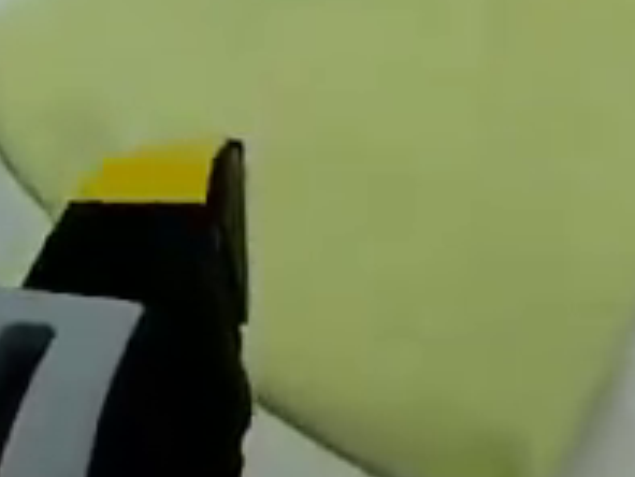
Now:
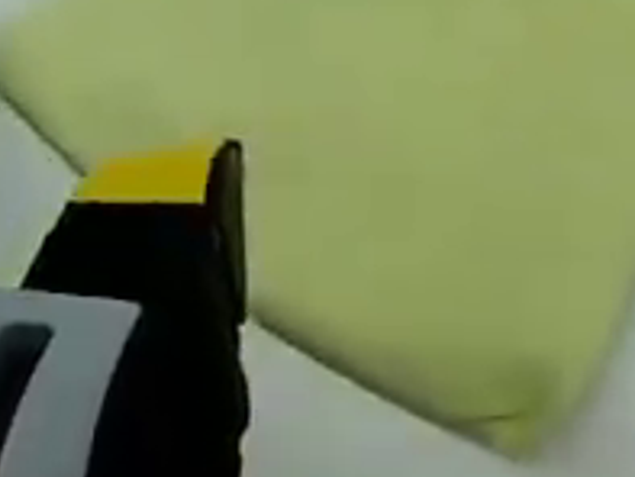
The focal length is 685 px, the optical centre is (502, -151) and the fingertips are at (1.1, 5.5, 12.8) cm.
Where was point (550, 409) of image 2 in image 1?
out of view
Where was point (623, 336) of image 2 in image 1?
[624, 359]
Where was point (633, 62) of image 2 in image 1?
[626, 76]
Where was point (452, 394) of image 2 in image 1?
[432, 460]
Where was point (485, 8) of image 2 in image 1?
[465, 14]
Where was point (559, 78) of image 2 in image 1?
[544, 94]
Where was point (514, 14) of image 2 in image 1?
[496, 21]
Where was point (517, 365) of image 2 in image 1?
[495, 431]
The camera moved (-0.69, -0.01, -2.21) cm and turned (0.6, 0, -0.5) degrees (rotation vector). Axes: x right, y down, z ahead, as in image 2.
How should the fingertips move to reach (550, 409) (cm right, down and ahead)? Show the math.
Match in image 1: out of view, so can't triangulate
Depth ≈ 13.7 cm
Right of the camera ≈ 1.3 cm
Down from the camera ≈ 15.0 cm
From the fingertips = (right, down, depth) - fingertips = (1.3, 15.0, 13.7) - (1.1, 5.5, 12.8) = (0.2, 9.5, 0.9) cm
Between the fingers? no
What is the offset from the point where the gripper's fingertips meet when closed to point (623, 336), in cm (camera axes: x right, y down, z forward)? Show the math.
Match in image 1: (624, 359)
Lens distortion: too large to triangulate
Depth ≈ 15.7 cm
Right of the camera ≈ 3.5 cm
Down from the camera ≈ 13.9 cm
From the fingertips = (right, down, depth) - fingertips = (3.5, 13.9, 15.7) - (1.1, 5.5, 12.8) = (2.4, 8.4, 2.9) cm
Between the fingers? no
